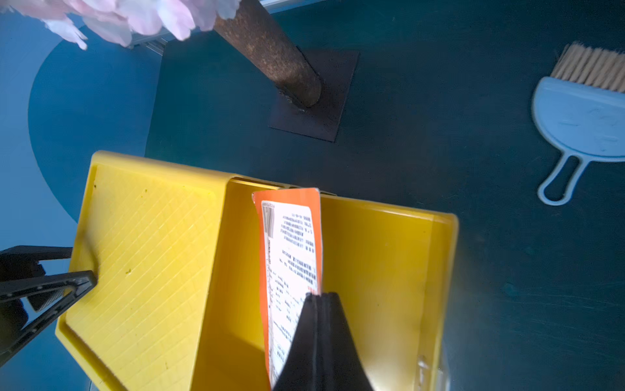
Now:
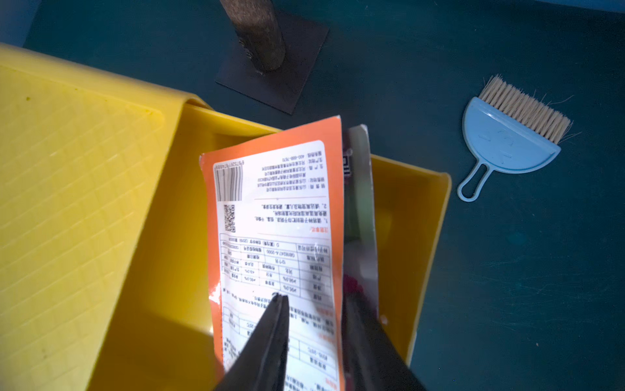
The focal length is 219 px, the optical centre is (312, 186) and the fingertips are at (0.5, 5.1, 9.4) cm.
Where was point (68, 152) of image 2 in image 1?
[167, 225]
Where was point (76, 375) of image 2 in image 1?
[183, 383]
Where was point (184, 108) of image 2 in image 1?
[227, 186]
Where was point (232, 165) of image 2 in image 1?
[270, 205]
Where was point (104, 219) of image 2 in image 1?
[189, 272]
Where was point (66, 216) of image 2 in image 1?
[170, 269]
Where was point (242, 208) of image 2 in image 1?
[273, 245]
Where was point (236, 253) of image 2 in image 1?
[271, 281]
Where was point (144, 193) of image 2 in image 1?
[209, 251]
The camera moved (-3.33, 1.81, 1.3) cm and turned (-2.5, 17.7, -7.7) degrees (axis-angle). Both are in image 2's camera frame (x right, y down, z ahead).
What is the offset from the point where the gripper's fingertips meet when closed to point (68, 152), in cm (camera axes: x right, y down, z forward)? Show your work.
Same point in image 1: (167, 225)
Lens distortion: small, but non-square pixels can throw off triangulation
Depth ≈ 11.9 cm
Right of the camera ≈ -13.3 cm
Down from the camera ≈ -1.7 cm
From the fingertips = (right, down, depth) − fingertips = (-13.3, -1.7, 11.9) − (0.5, 5.1, 9.4) = (-13.8, -6.8, 2.5) cm
Would the fingertips close on that exact spot? no
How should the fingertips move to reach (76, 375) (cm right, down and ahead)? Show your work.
Same point in image 1: (183, 383)
Lens distortion: small
With the camera's turn undone = (183, 383) rotated by (2.5, -17.7, 7.7) degrees = (41, 394)
Disparity in x = 41 − 76 = -35 px
Pixels from centre = 41 − 312 = -271 px
Depth = (focal length × move right − pixels from centre × move ahead) ÷ disparity = (219 × (-3.33) − (-271) × 1.3) ÷ (-35) = (-729.27 − (-352.3)) ÷ (-35) = -376.97 ÷ (-35) = 10.8 cm
Right of the camera ≈ -11.6 cm
Down from the camera ≈ 8.7 cm
From the fingertips = (right, down, depth) − fingertips = (-11.6, 8.7, 10.8) − (0.5, 5.1, 9.4) = (-12.1, 3.6, 1.4) cm
Would the fingertips close on that exact spot? no
